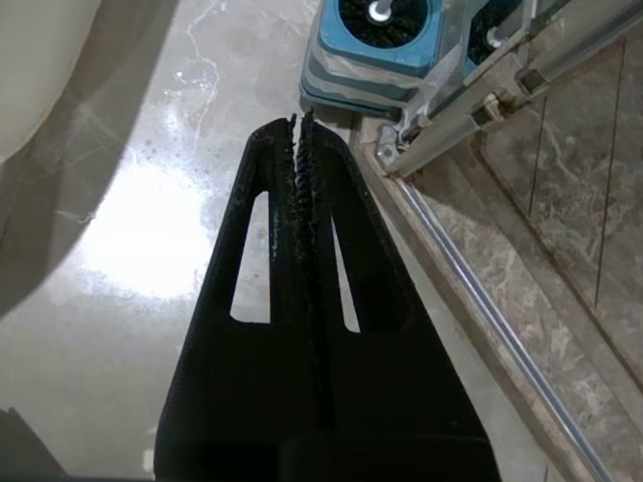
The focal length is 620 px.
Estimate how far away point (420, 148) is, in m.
0.539
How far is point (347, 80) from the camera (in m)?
0.571
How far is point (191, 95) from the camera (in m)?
0.689
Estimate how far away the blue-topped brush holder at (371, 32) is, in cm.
52.9
